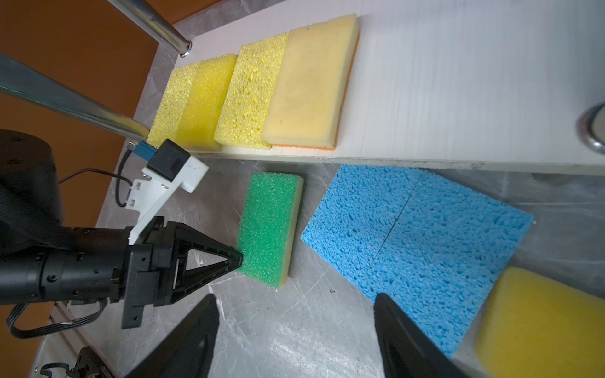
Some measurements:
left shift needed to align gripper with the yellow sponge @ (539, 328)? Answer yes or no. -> No
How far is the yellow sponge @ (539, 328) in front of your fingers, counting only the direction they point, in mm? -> 19 millimetres
